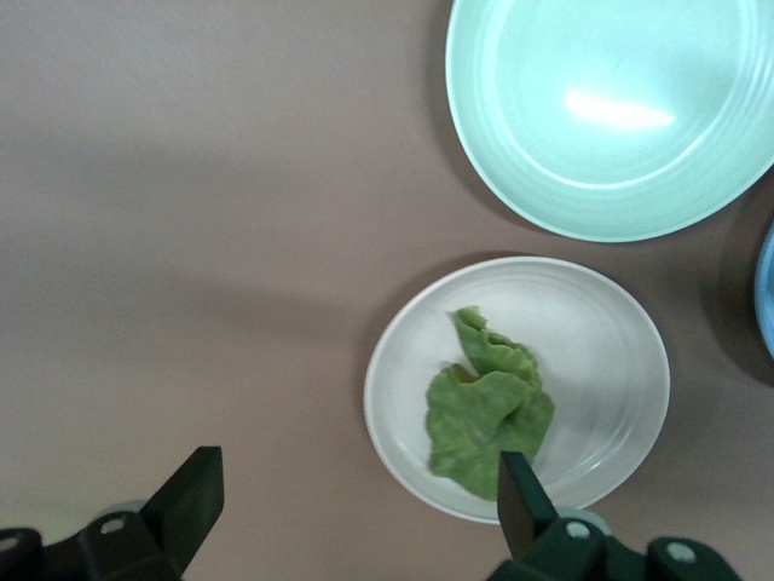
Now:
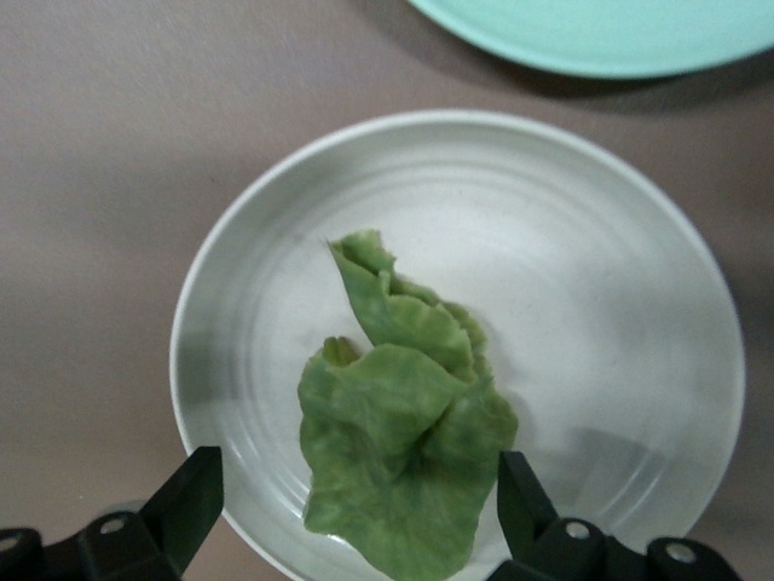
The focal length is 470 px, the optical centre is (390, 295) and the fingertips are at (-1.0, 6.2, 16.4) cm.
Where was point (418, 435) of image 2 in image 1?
[504, 416]
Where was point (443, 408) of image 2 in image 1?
[520, 401]
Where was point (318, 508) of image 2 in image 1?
[438, 462]
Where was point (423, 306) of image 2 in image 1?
[510, 350]
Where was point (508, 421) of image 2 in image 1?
[550, 406]
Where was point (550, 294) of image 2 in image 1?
[571, 337]
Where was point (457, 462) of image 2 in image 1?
[524, 429]
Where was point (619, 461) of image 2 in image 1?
[608, 424]
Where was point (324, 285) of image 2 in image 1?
[445, 335]
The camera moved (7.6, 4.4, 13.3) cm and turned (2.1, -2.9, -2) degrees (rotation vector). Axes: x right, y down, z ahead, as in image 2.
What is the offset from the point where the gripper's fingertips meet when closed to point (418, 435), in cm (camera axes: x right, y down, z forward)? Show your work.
In image 1: (504, 416)
Lens distortion: small
With the camera's turn undone = (504, 416) rotated by (-2.1, 2.9, 2) degrees = (526, 441)
Disparity in x = 526 - 418 = 108 px
Pixels from centre = 526 - 390 = 136 px
Depth = (focal length · move right - pixels from centre · move ahead) / disparity = (470 · 7.6 - 136 · 13.3) / 108 = (3572 - 1808.8) / 108 = 1763.2 / 108 = 16.3 cm
Right of the camera = (x - centre x) · depth / focal length = (418 - 390) · 16.3 / 470 = 1.0 cm
Down from the camera = (y - centre y) · depth / focal length = (435 - 295) · 16.3 / 470 = 4.9 cm
Offset = (right, down, depth) - fingertips = (1.0, 4.9, 16.3) - (-1.0, 6.2, 16.4) = (2.0, -1.3, -0.1) cm
Between the fingers? maybe
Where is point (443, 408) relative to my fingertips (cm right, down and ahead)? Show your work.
In image 1: (520, 401)
Lens distortion: small
With the camera's turn undone = (520, 401) rotated by (-2.1, 2.9, 2) degrees = (543, 426)
Disparity in x = 543 - 443 = 100 px
Pixels from centre = 543 - 390 = 153 px
Depth = (focal length · move right - pixels from centre · move ahead) / disparity = (470 · 7.6 - 153 · 13.3) / 100 = (3572 - 2034.9) / 100 = 1537.1 / 100 = 15.4 cm
Right of the camera = (x - centre x) · depth / focal length = (443 - 390) · 15.4 / 470 = 1.7 cm
Down from the camera = (y - centre y) · depth / focal length = (408 - 295) · 15.4 / 470 = 3.7 cm
Offset = (right, down, depth) - fingertips = (1.7, 3.7, 15.4) - (-1.0, 6.2, 16.4) = (2.7, -2.5, -1.0) cm
Between the fingers? no
